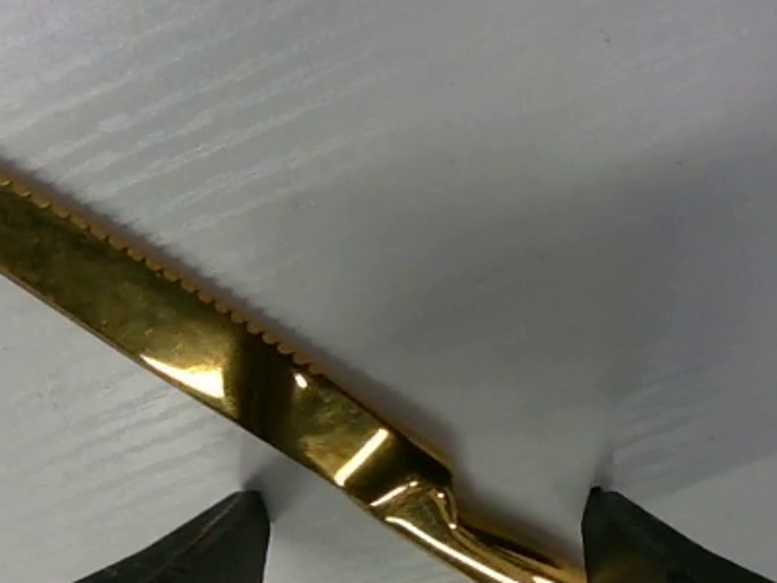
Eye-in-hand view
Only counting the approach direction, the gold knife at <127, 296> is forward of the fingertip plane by 0.009m.
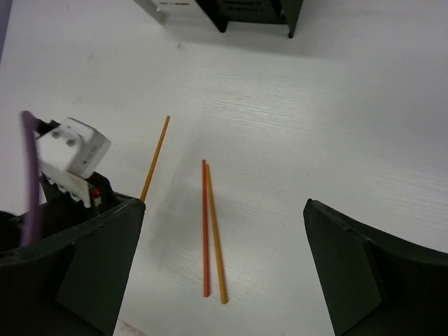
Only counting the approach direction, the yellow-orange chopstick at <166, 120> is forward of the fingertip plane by 0.248m.
